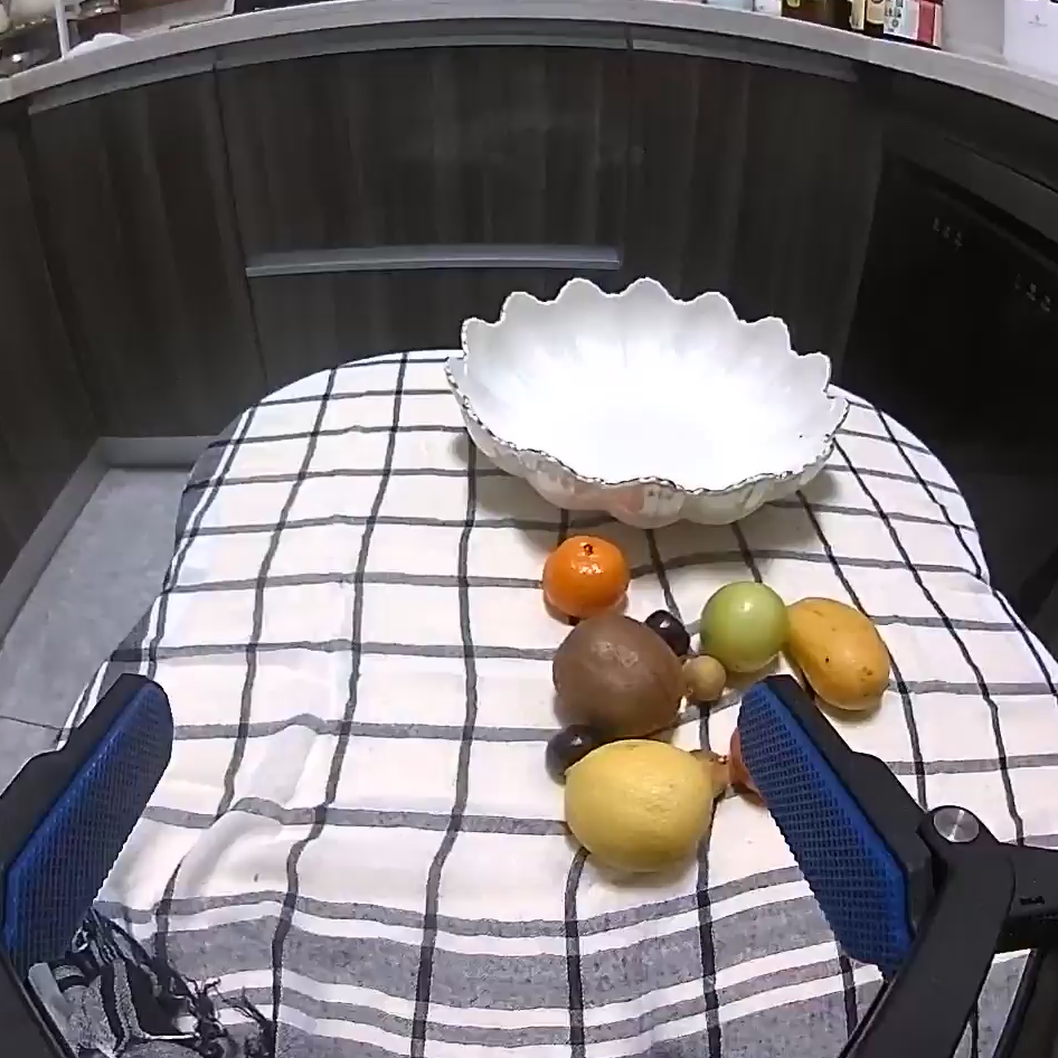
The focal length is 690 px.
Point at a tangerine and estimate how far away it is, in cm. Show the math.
Location: (584, 574)
Endpoints: (542, 577), (629, 577)
Apparent size = 629 - 542 = 87 px
True size ≈ 4.8 cm
Depth = focal length × true size / apparent size = 690 × 4.8 / 87 = 38.1 cm
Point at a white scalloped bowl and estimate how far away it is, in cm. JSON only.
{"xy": [645, 407], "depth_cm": 54.7}
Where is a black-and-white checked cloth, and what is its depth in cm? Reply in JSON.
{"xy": [353, 847], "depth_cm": 27.2}
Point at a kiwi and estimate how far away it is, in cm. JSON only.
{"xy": [615, 674], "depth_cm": 29.6}
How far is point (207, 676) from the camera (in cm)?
34.9
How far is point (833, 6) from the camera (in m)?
0.866
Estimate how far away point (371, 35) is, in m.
0.802
